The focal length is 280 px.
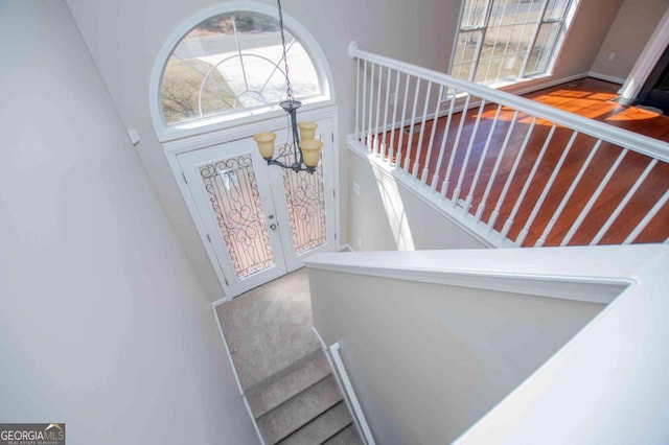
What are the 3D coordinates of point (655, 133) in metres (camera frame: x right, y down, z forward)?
(3.59, -1.00, 3.13)

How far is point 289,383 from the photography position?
3172 mm

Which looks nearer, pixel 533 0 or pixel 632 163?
pixel 632 163

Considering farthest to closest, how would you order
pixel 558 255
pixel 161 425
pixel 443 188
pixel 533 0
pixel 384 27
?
pixel 533 0, pixel 384 27, pixel 443 188, pixel 161 425, pixel 558 255

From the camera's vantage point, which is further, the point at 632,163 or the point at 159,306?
the point at 632,163

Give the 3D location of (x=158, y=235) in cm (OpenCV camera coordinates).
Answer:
(-124, 9, 198)

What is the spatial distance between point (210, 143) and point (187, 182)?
1.51ft

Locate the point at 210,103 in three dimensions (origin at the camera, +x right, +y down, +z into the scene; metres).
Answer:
(-1.19, -1.14, 2.70)

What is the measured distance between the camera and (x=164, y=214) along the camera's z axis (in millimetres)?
2662

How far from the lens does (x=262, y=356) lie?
10.7 ft

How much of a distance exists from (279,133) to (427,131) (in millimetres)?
1898

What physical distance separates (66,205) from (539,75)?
20.0 ft

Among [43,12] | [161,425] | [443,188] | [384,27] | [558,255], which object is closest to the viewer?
[558,255]

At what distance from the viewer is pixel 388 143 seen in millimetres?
3457

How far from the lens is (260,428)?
9.50ft

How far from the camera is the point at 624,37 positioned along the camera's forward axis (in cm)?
452

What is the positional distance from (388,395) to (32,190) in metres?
1.96

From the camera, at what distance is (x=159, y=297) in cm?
139

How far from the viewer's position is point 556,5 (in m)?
4.12

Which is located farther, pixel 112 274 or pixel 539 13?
pixel 539 13

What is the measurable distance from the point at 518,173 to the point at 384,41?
199cm

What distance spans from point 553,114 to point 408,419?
72.6 inches

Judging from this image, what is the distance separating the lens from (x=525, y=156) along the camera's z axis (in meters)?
2.84
